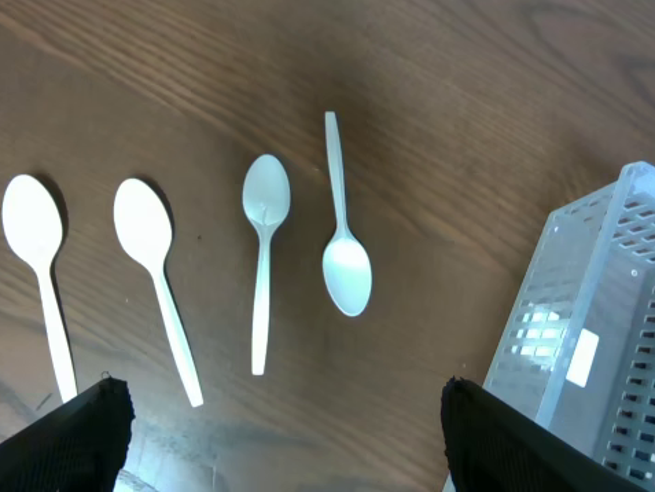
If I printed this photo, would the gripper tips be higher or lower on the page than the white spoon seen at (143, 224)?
lower
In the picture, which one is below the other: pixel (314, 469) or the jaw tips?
pixel (314, 469)
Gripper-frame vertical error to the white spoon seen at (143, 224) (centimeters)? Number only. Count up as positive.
-6
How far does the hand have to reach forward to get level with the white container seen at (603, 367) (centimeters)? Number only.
21
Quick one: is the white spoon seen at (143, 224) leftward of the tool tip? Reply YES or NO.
YES
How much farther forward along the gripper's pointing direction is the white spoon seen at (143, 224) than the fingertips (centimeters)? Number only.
23
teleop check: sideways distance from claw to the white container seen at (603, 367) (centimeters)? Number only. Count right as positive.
27
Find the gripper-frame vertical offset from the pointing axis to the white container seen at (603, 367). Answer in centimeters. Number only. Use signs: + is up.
-18
